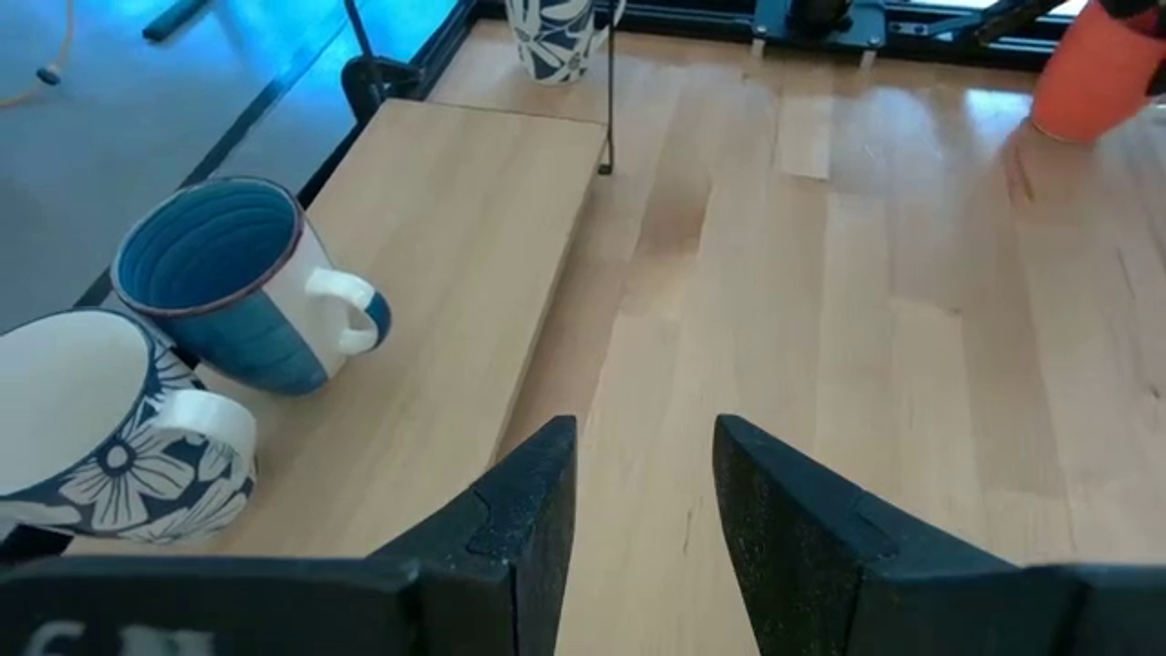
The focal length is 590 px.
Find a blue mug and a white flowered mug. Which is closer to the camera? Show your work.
Blue mug: pixel (221, 270), depth ≈ 31.5 cm
White flowered mug: pixel (128, 445), depth ≈ 22.4 cm
Compare the depths: 22.4 < 31.5
Closer: white flowered mug
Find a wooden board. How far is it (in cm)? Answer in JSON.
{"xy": [447, 206], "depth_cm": 42.7}
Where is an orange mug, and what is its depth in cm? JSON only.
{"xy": [1106, 57], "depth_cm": 44.1}
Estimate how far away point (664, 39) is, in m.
0.620
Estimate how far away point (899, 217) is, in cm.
46.6
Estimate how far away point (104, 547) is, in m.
0.302
